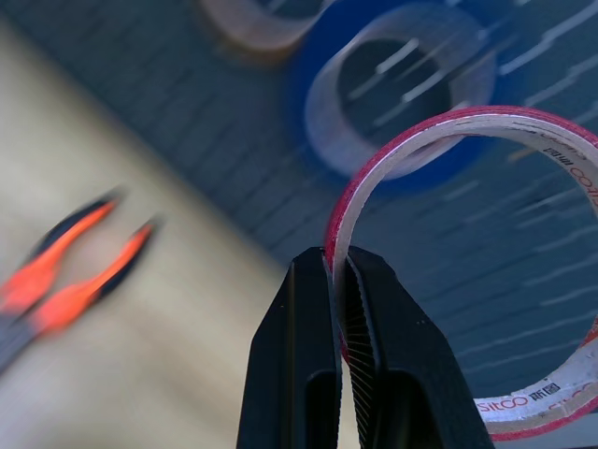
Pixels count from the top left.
How far is the spot at <366, 340> from where the picture was taken? I'd say 6.6cm.
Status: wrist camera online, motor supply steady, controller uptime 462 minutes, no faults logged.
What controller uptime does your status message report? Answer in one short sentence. The controller uptime is 462 minutes.
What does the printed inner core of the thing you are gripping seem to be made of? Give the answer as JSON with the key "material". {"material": "cardboard"}
Are the camera and the spot at <30, 301> separated by more than 50cm? nope
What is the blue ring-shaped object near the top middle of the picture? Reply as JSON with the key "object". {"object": "roll of tape"}
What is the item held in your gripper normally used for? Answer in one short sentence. It is normally used for sticking or sealing things together.
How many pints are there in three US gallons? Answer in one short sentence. There are 24 US pints in three US gallons.
Which is more close to camera, the tape at <373, 178> or the spot at <276, 339>? The spot at <276, 339> is closer to the camera.
Camera distance of the spot at <279, 304>? That's 7.3cm.
